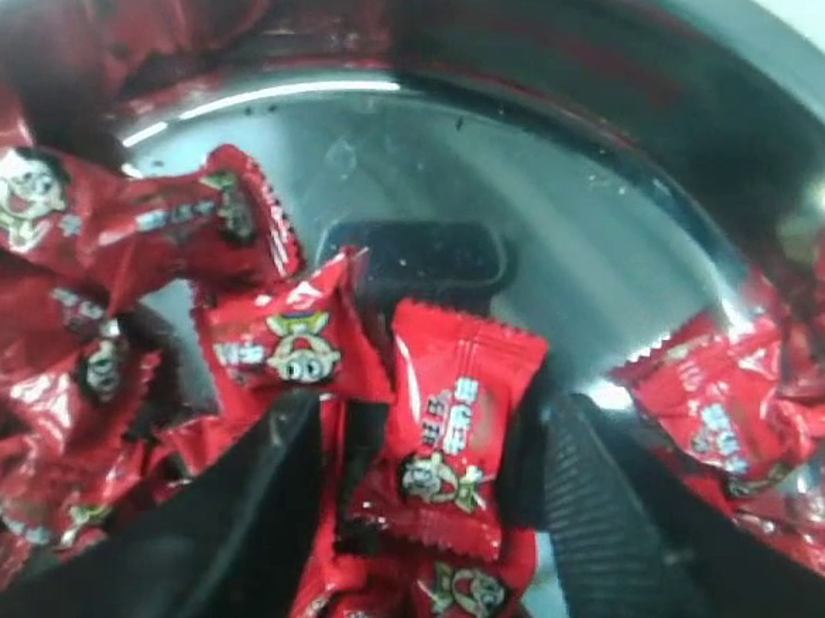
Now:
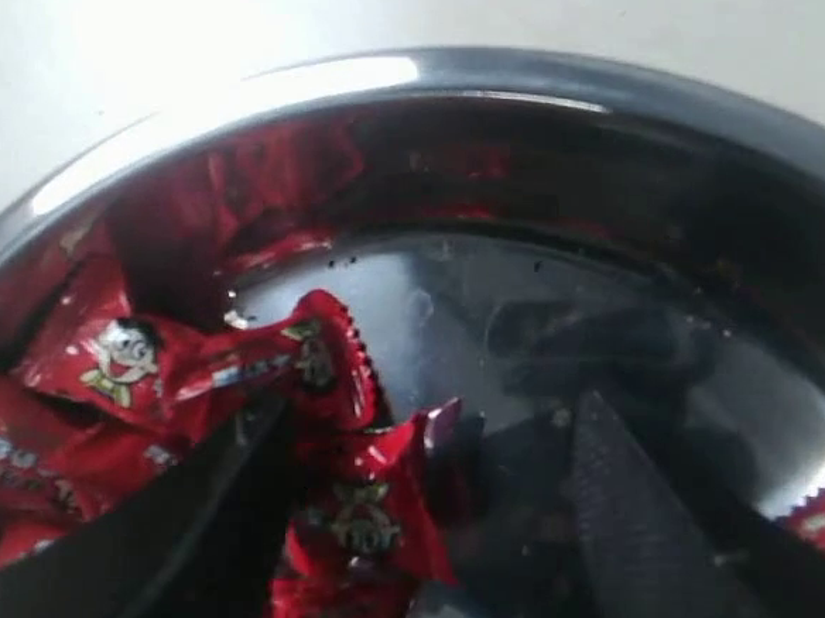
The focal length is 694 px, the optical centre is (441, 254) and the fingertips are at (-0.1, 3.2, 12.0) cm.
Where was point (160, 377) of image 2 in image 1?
[69, 215]
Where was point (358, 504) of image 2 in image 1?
[296, 336]
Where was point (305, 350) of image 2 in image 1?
[226, 199]
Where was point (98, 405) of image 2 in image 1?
out of view
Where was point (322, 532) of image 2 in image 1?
[260, 367]
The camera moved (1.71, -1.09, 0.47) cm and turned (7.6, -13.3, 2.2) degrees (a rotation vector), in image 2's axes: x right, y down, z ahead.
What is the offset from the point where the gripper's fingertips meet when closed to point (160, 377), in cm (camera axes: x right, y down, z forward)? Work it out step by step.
Same point in image 1: (69, 215)
Lens distortion: small
Without the rotation = (69, 215) rotated by (-7.6, 13.3, -2.2) degrees = (257, 317)
Parallax in x = 257 - 160 = 97 px
Pixels from centre = 257 - 441 = -184 px
Depth = (focal length * move right - pixels from centre * move ahead) / parallax = (694 * 1.71 - (-184) * 0.47) / 97 = (1186.74 - (-86.48)) / 97 = 1273.22 / 97 = 13.1 cm
Right of the camera = (x - centre x) * depth / focal length = (160 - 441) * 13.1 / 694 = -5.3 cm
Down from the camera = (y - centre y) * depth / focal length = (377 - 254) * 13.1 / 694 = 2.3 cm
From the fingertips = (right, down, depth) - fingertips = (-5.3, 2.3, 13.1) - (-0.1, 3.2, 12.0) = (-5.2, -0.9, 1.1) cm
Between the fingers? no
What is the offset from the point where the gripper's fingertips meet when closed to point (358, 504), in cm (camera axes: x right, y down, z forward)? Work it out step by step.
Same point in image 1: (296, 336)
Lens distortion: small
Without the rotation = (296, 336) rotated by (-7.6, 13.3, -2.2) degrees = (463, 432)
Parallax in x = 463 - 358 = 105 px
Pixels from centre = 463 - 441 = 22 px
Depth = (focal length * move right - pixels from centre * move ahead) / parallax = (694 * 1.71 - 22 * 0.47) / 105 = (1186.74 - 10.34) / 105 = 1176.4 / 105 = 11.2 cm
Right of the camera = (x - centre x) * depth / focal length = (358 - 441) * 11.2 / 694 = -1.3 cm
Down from the camera = (y - centre y) * depth / focal length = (504 - 254) * 11.2 / 694 = 4.0 cm
From the fingertips = (right, down, depth) - fingertips = (-1.3, 4.0, 11.2) - (-0.1, 3.2, 12.0) = (-1.2, 0.8, -0.8) cm
Between the fingers? yes
